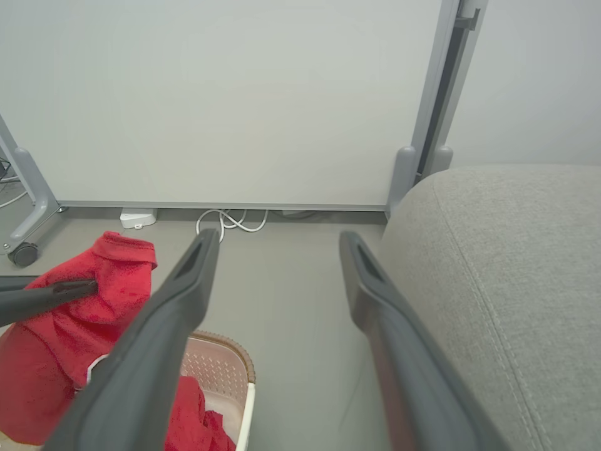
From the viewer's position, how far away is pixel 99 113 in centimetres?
64.7

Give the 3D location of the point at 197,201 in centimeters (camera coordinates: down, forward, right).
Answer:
(-6.5, 79.6, -27.4)

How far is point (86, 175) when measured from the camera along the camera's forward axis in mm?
752

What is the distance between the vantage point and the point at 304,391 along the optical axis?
1.688 feet

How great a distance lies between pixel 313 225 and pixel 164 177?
1.344 ft

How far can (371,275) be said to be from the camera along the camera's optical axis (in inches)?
3.33

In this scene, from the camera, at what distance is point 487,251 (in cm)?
27.9

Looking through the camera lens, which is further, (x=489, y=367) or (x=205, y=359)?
(x=205, y=359)

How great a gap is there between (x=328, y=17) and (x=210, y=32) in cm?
21.8

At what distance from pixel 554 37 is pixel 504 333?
600 millimetres

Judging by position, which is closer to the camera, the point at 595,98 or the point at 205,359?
the point at 205,359

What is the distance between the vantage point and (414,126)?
2.147 ft

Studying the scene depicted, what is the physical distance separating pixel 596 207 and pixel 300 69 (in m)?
0.498

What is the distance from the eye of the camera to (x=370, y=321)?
3.13 inches

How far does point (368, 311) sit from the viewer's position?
81mm

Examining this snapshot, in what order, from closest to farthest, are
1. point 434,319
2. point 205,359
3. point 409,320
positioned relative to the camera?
point 409,320 < point 434,319 < point 205,359

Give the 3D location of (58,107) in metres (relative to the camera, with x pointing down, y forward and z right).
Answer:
(-0.266, 0.638, -0.545)
